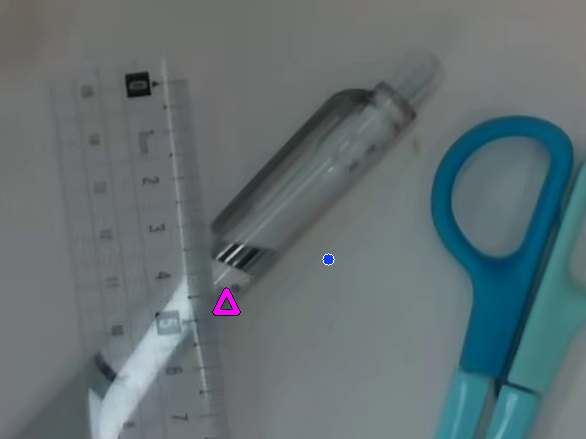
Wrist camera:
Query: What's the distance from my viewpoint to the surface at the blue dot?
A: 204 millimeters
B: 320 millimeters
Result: A
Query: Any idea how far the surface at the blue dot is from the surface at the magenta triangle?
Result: 23 millimeters
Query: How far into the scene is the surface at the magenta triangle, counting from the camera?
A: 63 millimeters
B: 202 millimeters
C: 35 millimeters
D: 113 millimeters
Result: B
